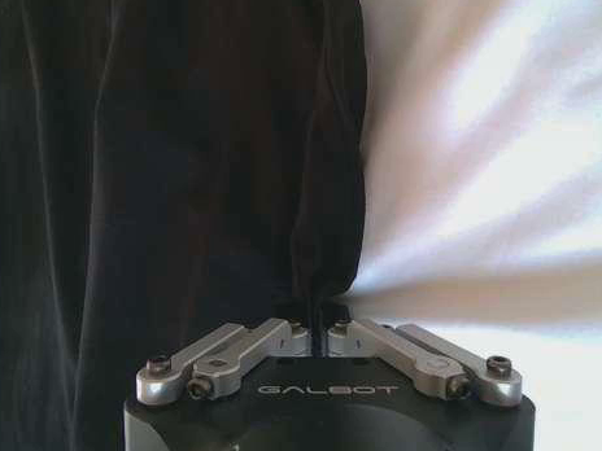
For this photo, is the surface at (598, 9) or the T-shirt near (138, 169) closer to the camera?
the surface at (598, 9)
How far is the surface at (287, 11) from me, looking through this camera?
22.3 centimeters
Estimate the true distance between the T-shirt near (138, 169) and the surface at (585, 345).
19.4 centimeters
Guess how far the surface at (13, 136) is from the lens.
37.3 centimeters
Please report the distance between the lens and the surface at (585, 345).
15.4 centimeters
